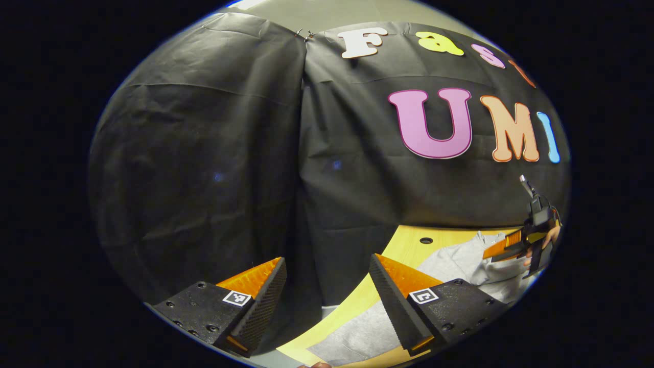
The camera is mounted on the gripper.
Input: Check which of pixel [305, 147] and pixel [210, 196] is farther from the camera. Reply in plain English.
Output: Of pixel [305, 147] and pixel [210, 196], the one sitting further away is pixel [305, 147].
Input: From the camera's point of view, is pixel [202, 238] or pixel [296, 204] farther away? Reply in plain English.
Output: From the camera's viewpoint, the farther of pixel [296, 204] and pixel [202, 238] is pixel [296, 204].
Input: Report the depth value at pixel [283, 154]. Round it. Reply in plain English.
Output: Looking through the camera, pixel [283, 154] is about 53 cm away.
Input: Taking 20 cm as the threshold, is pixel [222, 196] beyond it from the camera?
Output: Yep.
Input: I'd like to know the distance between pixel [283, 154] and pixel [305, 147]. Round it. Reply in plain English.
Output: Straight-line distance, pixel [283, 154] to pixel [305, 147]: 14 cm.
Input: Find the depth of pixel [260, 125]. Round it. Reply in plain English.
Output: Pixel [260, 125] lies at roughly 41 cm from the camera.
Input: Between pixel [202, 238] and pixel [296, 204], how far is it? Round it. Reply in plain English.
Output: The distance separating pixel [296, 204] and pixel [202, 238] is roughly 40 cm.
Input: what's the real distance pixel [222, 196] to pixel [210, 196]
Round it. Reply in plain English.
Output: The real-world distance between pixel [222, 196] and pixel [210, 196] is approximately 3 cm.
